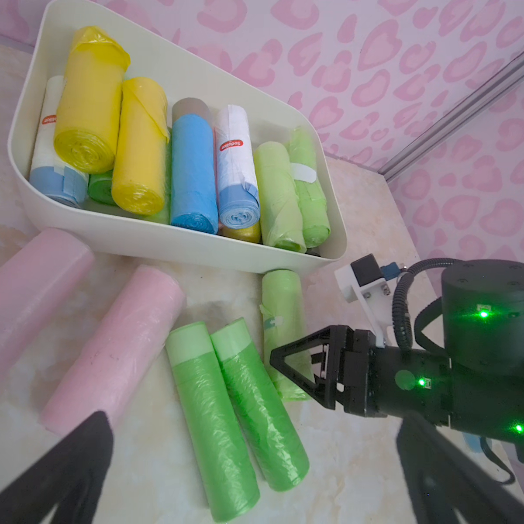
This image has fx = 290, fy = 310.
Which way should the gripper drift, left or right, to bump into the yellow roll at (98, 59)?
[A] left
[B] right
A
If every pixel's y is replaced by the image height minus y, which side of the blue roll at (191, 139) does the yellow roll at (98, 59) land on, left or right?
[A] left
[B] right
A
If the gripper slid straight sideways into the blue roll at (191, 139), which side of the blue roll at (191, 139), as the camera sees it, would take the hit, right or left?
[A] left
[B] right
B
